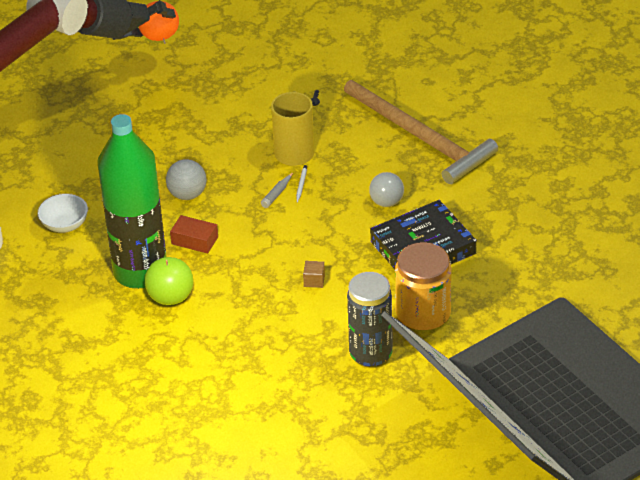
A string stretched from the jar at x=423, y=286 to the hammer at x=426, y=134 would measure 45 centimeters.
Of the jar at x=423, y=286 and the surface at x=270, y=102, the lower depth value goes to the jar at x=423, y=286.
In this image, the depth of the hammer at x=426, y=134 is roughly 350 centimeters.
